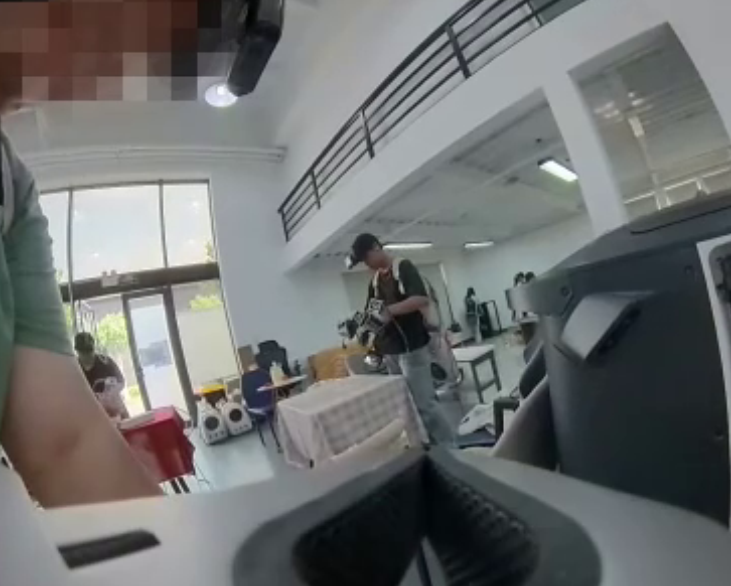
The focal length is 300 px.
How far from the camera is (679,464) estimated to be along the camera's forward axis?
0.257 metres

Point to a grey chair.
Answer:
(723,331)

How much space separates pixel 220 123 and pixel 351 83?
2716 mm

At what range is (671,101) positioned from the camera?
6.059ft

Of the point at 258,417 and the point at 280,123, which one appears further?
the point at 280,123

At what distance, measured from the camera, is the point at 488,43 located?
2.146 metres

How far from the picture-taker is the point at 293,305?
17.887 feet

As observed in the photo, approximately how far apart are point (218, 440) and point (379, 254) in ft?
11.245

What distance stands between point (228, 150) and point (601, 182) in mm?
5591

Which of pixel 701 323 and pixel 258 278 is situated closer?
pixel 701 323

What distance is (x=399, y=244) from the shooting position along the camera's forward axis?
5.412 meters

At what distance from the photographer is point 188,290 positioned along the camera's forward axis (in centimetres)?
496.5

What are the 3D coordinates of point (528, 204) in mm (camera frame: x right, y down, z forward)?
(2744, -1562, 4586)

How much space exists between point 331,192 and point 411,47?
228.8cm

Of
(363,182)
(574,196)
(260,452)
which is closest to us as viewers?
(260,452)

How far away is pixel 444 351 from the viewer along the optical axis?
1.970m

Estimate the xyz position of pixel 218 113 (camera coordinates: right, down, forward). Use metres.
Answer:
(-2.749, -3.191, 4.962)

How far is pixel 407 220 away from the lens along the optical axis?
4.923 m
